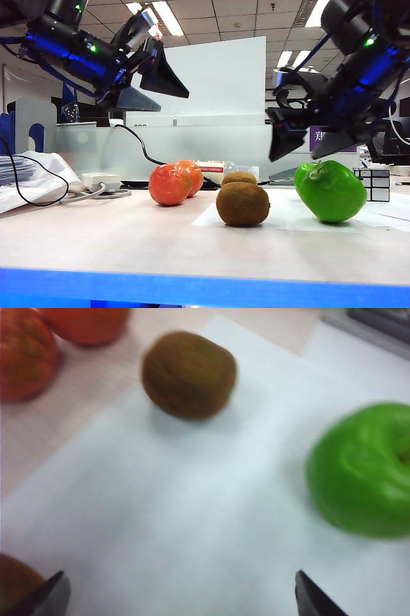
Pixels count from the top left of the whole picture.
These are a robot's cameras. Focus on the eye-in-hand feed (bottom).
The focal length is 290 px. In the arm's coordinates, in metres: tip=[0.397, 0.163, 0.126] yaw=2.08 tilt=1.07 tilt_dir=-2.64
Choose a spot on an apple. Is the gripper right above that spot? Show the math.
Apple: pixel (365, 468)
Where the gripper would land: (191, 598)
Gap right in the image ≈ 0.084 m
Gap up in the image ≈ 0.054 m
Image right, in the arm's axes = (cos(yaw), sin(yaw)) = (cos(2.08), sin(2.08)) = (-0.487, 0.873)
Image up, in the arm's axes = (-sin(yaw), cos(yaw)) = (-0.873, -0.487)
Move = gap right × image right + gap up × image up = 0.084 × (-0.487, 0.873) + 0.054 × (-0.873, -0.487) = (-0.088, 0.047) m
Goal = tip + move = (0.397, 0.163) + (-0.088, 0.047) = (0.309, 0.210) m
Length of the move = √((-0.088)² + 0.047²) = 0.100 m
Lined up (within 0.02 m)? 0.100 ≥ 0.02, so no
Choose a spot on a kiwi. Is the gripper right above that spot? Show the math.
Kiwi: pixel (190, 374)
Where the gripper would land: (191, 598)
Gap right in the image ≈ -0.006 m
Gap up in the image ≈ 0.129 m
Image right, in the arm's axes = (cos(yaw), sin(yaw)) = (cos(2.08), sin(2.08)) = (-0.487, 0.873)
Image up, in the arm's axes = (-sin(yaw), cos(yaw)) = (-0.873, -0.487)
Move = gap right × image right + gap up × image up = -0.006 × (-0.487, 0.873) + 0.129 × (-0.873, -0.487) = (-0.110, -0.068) m
Goal = tip + move = (0.397, 0.163) + (-0.110, -0.068) = (0.287, 0.095) m
Length of the move = √((-0.110)² + (-0.068)²) = 0.129 m
Lined up (within 0.02 m)? 0.129 ≥ 0.02, so no
